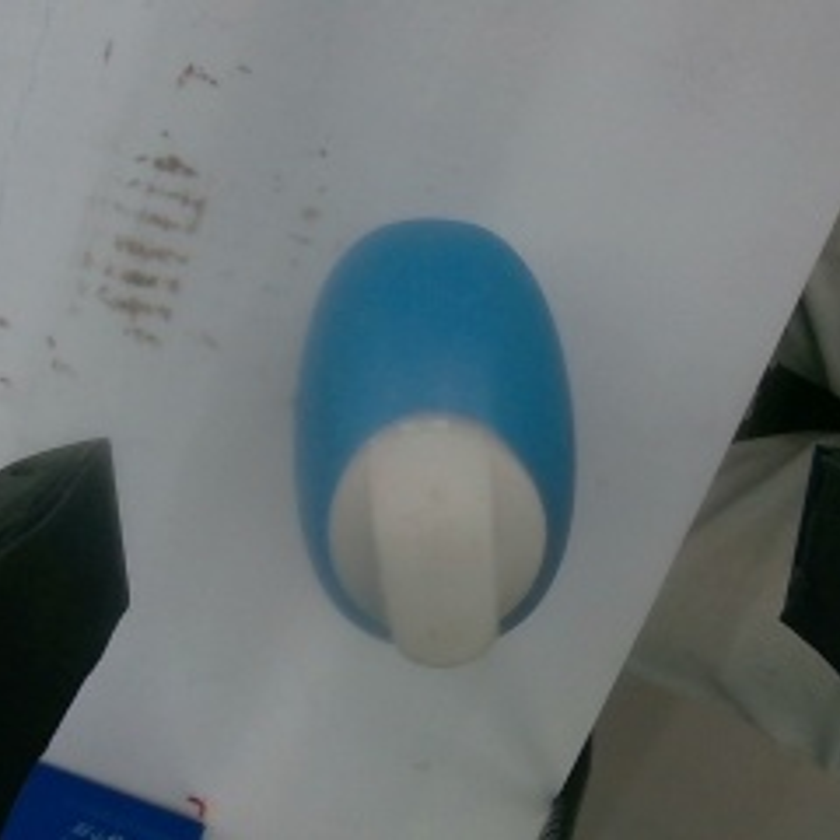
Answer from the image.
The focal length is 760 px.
To fit around the white cap at (435, 505), the fingers should spread 0.033 metres.
The z-distance from the camera to the white cap at (435, 505) is 0.108 metres.
